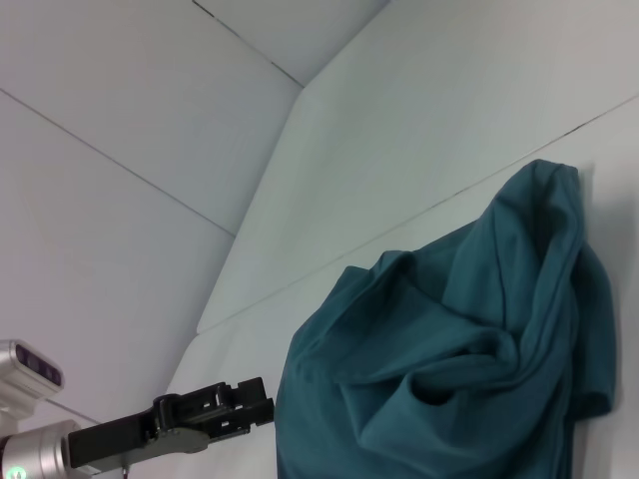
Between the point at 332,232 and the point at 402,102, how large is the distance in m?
0.18

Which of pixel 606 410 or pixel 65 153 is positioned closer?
pixel 606 410

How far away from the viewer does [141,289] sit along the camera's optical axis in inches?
38.31

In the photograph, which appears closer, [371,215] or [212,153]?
[371,215]

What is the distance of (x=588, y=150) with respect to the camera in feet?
1.31

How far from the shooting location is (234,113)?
1.14 meters

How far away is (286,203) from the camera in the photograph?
3.053 ft

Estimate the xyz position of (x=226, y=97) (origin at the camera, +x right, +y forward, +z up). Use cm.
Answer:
(-18.6, 113.9, 27.2)

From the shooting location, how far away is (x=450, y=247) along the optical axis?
1.527ft

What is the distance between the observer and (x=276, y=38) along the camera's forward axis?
1.15m

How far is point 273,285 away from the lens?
773mm

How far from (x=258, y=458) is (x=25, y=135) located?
66.0 centimetres

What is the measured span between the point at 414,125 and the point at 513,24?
0.14 m

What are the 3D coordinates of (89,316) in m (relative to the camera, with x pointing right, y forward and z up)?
(-0.355, 0.917, -0.113)

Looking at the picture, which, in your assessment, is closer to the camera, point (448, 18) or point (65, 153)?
point (448, 18)

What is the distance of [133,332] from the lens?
946 millimetres

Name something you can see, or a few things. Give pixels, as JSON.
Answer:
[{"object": "shirt", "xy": [449, 400]}]

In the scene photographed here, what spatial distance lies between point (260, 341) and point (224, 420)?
219 mm
